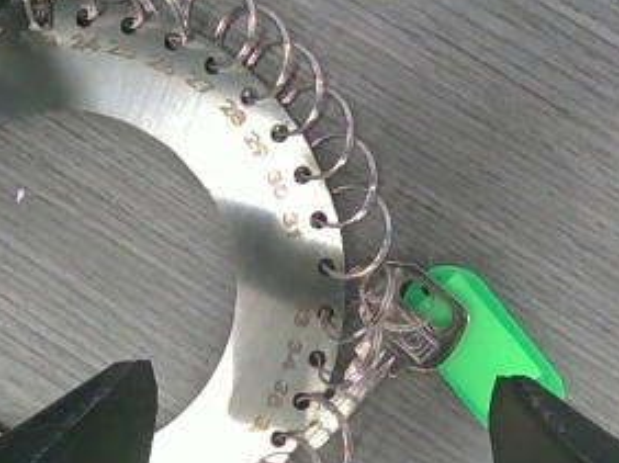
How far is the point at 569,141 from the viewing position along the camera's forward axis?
0.204 m

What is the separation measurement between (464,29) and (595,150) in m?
0.042

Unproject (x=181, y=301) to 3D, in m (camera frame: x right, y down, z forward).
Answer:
(-0.032, 0.018, 0.216)

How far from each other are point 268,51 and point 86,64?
0.045 m

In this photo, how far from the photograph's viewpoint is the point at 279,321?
0.699ft

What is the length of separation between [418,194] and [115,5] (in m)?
0.087

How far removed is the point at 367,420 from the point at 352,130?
0.071m

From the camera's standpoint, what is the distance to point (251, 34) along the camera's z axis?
0.211m

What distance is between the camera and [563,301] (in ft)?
0.674

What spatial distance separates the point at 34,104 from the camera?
218 millimetres

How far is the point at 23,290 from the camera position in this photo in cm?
22.1

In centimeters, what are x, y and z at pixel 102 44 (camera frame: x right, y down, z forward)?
(-5.1, -4.6, 21.6)

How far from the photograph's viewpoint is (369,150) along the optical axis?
210 millimetres

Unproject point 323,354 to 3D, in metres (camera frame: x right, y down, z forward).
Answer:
(0.004, 0.031, 0.212)

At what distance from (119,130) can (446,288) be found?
89 millimetres

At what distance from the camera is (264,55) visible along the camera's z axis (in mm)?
212

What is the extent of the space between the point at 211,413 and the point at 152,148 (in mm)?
68

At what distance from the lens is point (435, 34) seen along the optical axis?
0.207 meters
